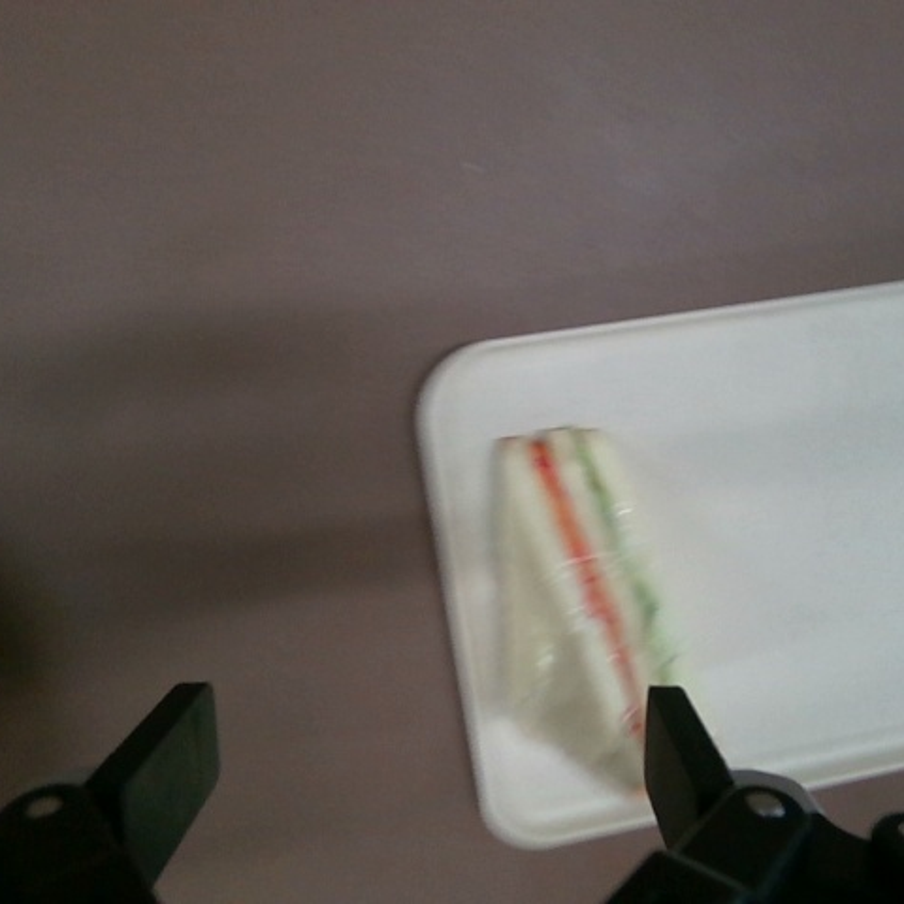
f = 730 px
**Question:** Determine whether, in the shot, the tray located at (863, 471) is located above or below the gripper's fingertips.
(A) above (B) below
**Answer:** A

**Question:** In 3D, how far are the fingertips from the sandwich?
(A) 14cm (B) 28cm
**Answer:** A

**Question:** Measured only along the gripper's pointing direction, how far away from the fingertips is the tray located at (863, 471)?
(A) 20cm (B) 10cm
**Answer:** A

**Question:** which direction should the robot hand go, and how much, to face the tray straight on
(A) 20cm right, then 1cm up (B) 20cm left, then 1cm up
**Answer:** A

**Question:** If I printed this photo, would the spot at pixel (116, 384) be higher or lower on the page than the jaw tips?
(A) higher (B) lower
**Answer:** A

